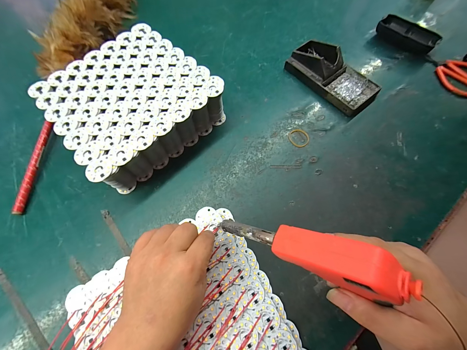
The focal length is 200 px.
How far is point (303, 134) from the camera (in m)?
0.332
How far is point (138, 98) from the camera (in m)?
0.290
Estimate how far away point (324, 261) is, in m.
0.167
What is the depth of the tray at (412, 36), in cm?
40.0
